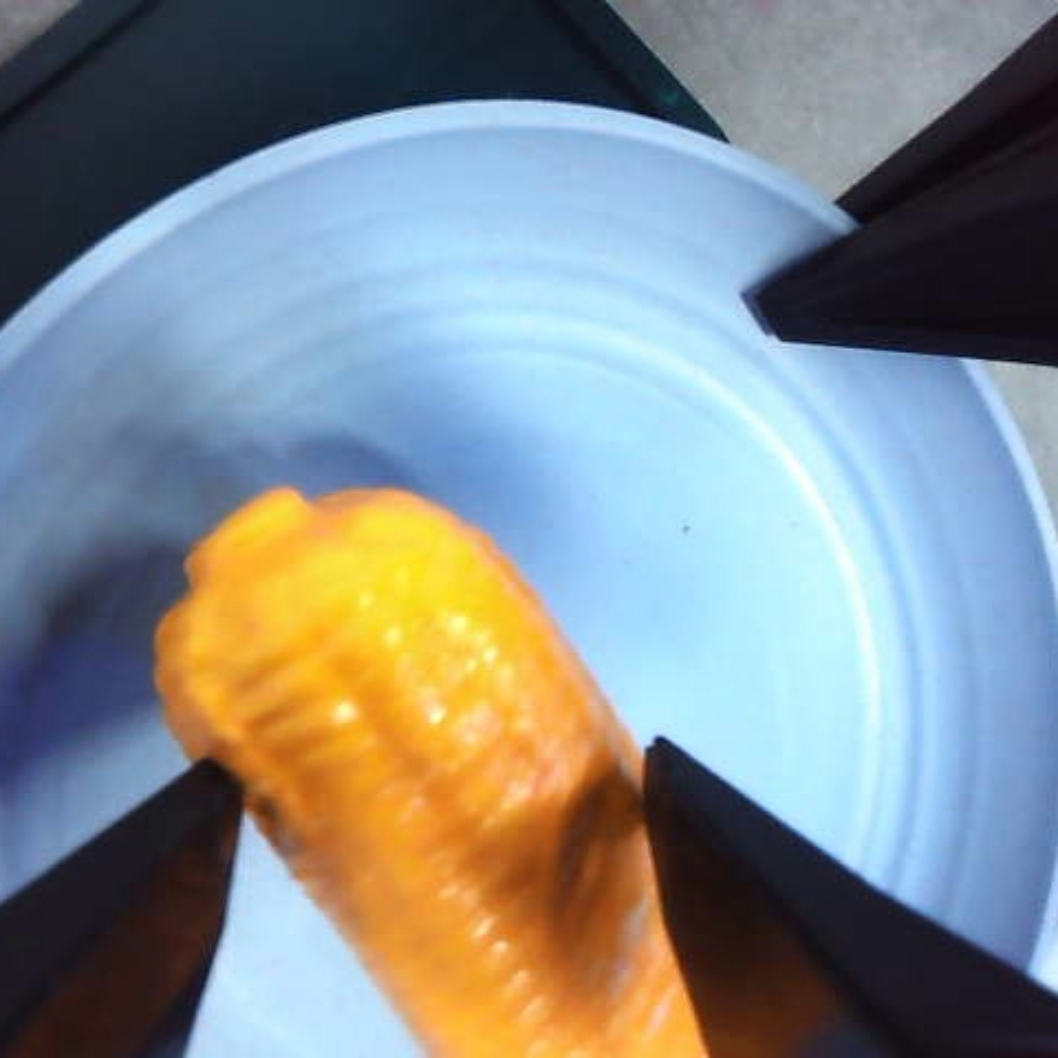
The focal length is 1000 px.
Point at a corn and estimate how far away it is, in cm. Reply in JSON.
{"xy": [411, 752], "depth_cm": 11.2}
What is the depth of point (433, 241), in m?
0.16
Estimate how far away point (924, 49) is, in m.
0.33
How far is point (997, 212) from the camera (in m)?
0.13
